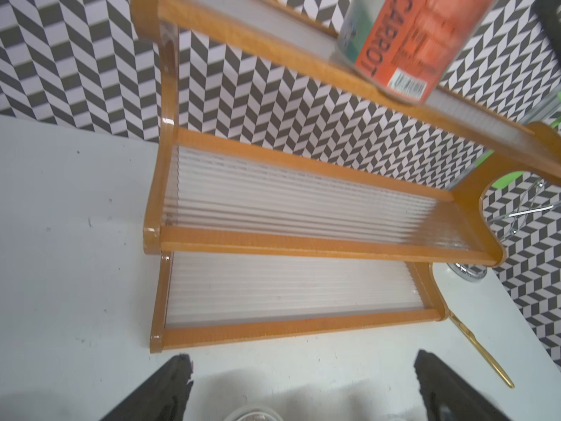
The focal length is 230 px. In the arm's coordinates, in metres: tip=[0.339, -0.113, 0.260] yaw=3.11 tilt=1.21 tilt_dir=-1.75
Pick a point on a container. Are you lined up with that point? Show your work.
Container: pixel (402, 39)
Going straight down, the gripper lands at: (213, 415)
Gap right in the image ~ 0.043 m
Gap up in the image ~ 0.158 m
Image right, in the arm's axes = (cos(yaw), sin(yaw)) = (cos(3.11), sin(3.11)) = (-1.000, 0.032)
Image up, in the arm's axes = (-sin(yaw), cos(yaw)) = (-0.032, -1.000)
Move = gap right * image right + gap up * image up = 0.043 * (-1.000, 0.032) + 0.158 * (-0.032, -1.000) = (-0.048, -0.157) m
Goal = tip + move = (0.339, -0.113) + (-0.048, -0.157) = (0.291, -0.270) m
Length of the move = sqrt((-0.048)**2 + (-0.157)**2) = 0.164 m
Lined up (within 0.02 m)? 0.164 >= 0.02, so no
